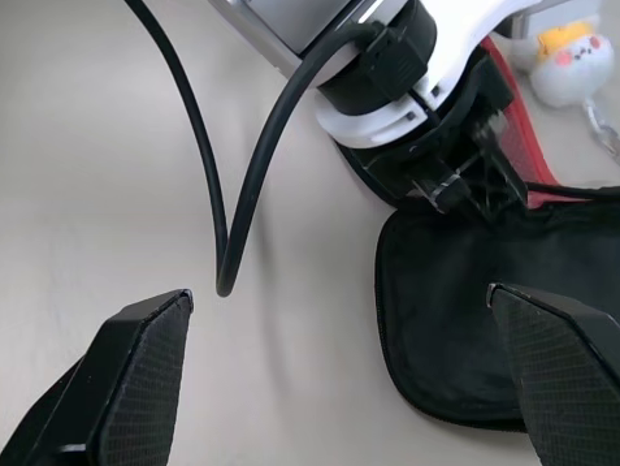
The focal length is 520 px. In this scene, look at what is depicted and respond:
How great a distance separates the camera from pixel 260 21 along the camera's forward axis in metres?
0.161

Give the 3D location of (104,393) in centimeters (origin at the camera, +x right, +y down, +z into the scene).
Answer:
(-2.6, 2.1, 6.3)

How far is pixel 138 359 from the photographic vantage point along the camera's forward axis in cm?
7.1

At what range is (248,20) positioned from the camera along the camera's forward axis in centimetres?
16.1

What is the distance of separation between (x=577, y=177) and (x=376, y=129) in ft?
0.613

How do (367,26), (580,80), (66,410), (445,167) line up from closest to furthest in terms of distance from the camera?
(66,410) < (367,26) < (445,167) < (580,80)

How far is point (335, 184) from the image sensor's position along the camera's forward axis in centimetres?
27.8

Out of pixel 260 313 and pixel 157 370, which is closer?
pixel 157 370

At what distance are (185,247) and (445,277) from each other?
13.2cm

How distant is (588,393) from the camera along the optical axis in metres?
0.072

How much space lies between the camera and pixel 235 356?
0.737 ft

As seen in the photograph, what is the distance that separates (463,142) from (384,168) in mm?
35

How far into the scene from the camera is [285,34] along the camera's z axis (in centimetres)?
16.4

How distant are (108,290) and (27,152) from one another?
3.14 inches

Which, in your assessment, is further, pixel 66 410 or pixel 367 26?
pixel 367 26

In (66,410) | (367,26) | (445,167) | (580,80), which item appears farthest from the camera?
(580,80)

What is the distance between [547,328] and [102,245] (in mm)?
198

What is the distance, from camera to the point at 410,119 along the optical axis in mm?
199

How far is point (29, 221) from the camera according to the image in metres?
0.225

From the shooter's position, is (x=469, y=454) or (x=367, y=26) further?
(x=469, y=454)

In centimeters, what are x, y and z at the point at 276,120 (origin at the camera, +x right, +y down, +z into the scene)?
(-1.0, -3.4, 15.9)

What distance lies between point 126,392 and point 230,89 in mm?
236

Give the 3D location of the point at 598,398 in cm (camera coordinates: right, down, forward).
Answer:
(3.9, 2.3, 7.0)
